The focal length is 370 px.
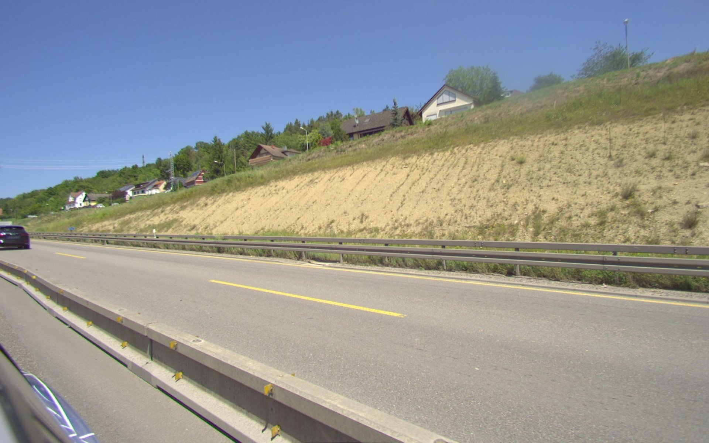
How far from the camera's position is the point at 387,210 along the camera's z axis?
1880cm

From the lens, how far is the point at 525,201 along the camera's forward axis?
1470 centimetres

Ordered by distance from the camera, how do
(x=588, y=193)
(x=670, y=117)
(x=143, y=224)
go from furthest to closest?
(x=143, y=224)
(x=670, y=117)
(x=588, y=193)

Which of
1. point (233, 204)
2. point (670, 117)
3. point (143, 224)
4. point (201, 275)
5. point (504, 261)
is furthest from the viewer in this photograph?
point (143, 224)

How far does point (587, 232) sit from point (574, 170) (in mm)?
4306

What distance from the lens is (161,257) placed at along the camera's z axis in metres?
17.9

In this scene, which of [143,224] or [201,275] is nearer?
[201,275]

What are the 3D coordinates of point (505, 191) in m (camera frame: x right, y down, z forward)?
(6.72, -1.18, 15.79)

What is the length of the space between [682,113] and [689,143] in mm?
2837

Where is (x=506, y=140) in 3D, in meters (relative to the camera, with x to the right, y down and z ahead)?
(8.59, -4.24, 20.04)

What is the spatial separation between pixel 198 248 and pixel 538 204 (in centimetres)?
1673

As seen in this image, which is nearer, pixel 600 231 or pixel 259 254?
pixel 600 231

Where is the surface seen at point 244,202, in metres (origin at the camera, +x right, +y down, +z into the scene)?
(-8.86, -1.47, 31.13)

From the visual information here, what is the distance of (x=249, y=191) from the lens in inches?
1304

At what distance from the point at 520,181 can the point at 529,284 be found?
9231mm

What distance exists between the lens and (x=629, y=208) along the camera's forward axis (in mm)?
11958

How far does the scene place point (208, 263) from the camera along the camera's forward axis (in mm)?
14452

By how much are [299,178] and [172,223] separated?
1368 centimetres

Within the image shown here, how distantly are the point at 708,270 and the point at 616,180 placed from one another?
7.73 m

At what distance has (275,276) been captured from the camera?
10512mm

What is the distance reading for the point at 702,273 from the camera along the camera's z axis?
6.69m

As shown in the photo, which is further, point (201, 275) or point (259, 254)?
point (259, 254)

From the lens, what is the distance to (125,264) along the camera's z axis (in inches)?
591
